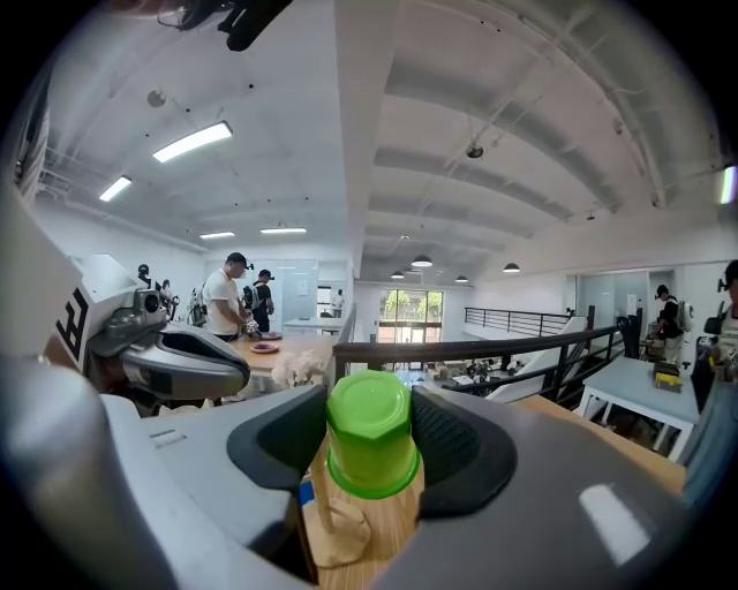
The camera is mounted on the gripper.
direct distance pixel (321, 151)–the green cup located at (370, 429) = 3.78 m.
direct distance pixel (386, 233)–pixel (390, 265) = 1.77 m.
direct distance pixel (396, 194)–pixel (456, 188) = 1.39 m.
